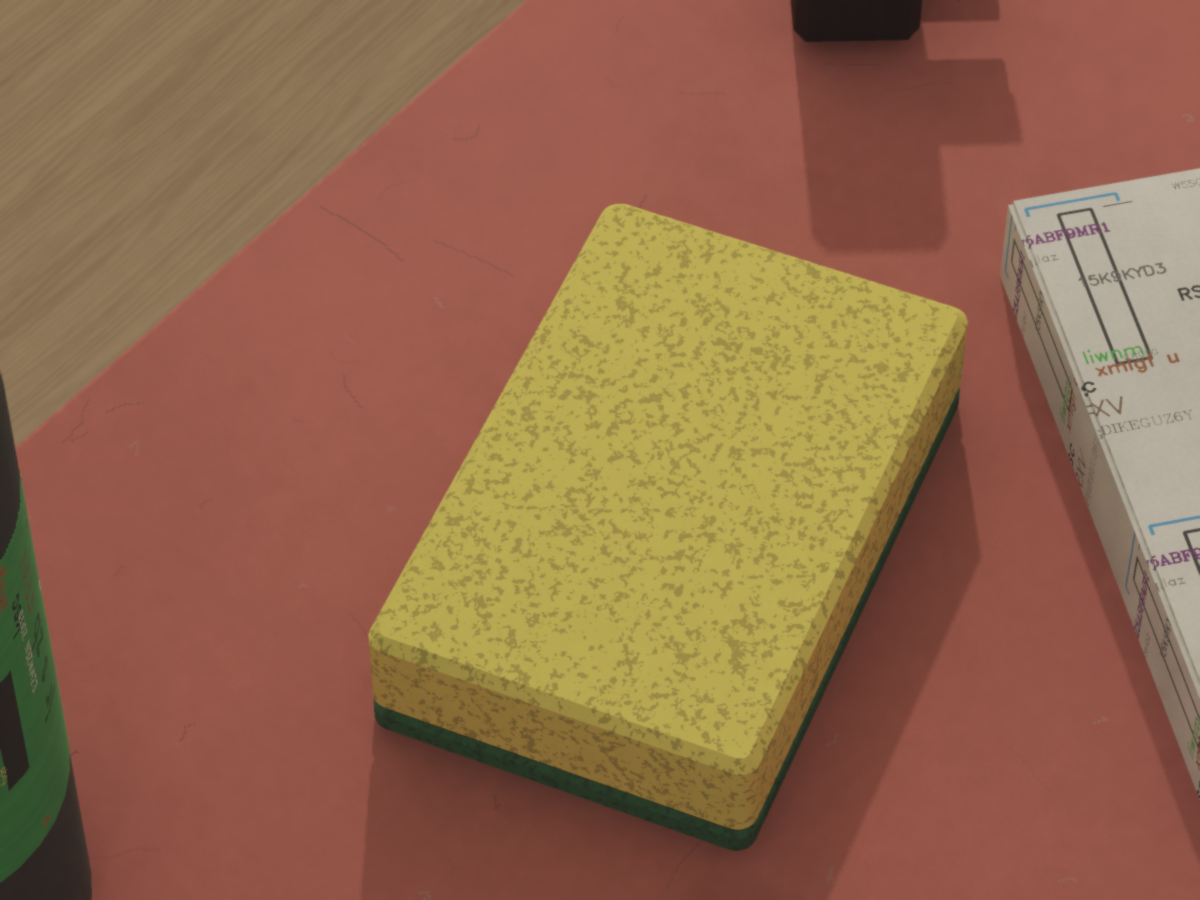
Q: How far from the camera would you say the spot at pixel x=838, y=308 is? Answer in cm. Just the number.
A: 78.0
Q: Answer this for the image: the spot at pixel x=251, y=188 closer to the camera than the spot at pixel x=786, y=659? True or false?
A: false
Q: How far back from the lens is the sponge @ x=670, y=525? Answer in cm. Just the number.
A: 74.8
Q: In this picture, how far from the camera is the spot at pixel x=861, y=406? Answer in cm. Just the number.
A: 76.5
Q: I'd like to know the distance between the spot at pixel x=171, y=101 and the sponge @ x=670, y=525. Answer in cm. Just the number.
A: 136.8
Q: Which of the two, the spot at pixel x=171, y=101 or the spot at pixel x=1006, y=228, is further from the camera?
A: spot at pixel x=171, y=101
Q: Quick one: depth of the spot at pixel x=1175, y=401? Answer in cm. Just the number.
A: 77.3
